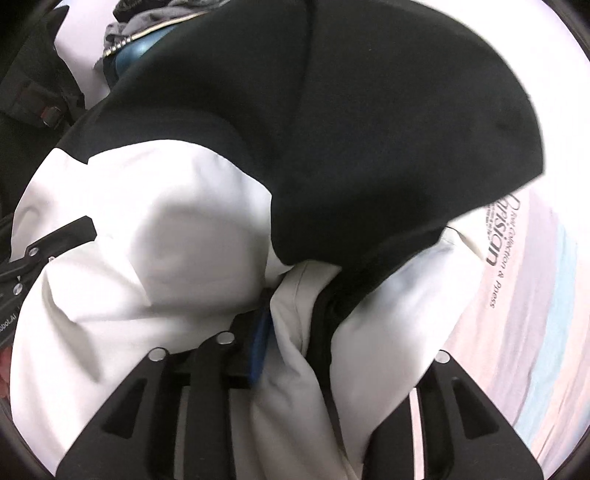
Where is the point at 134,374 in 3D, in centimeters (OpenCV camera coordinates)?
(-5.4, 4.4, 5.0)

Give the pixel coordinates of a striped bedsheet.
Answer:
(546, 332)

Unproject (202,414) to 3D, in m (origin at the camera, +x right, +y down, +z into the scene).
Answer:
(-0.025, 0.045, 0.042)

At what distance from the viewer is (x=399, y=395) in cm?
5.0

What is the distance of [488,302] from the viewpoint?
0.819 feet

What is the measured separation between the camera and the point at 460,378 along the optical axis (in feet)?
0.159

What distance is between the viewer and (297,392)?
65 mm

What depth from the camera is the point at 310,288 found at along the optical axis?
3.41 inches

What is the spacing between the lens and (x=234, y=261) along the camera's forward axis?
0.096 meters

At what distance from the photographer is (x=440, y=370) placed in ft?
0.173

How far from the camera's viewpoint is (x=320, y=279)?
8.8cm
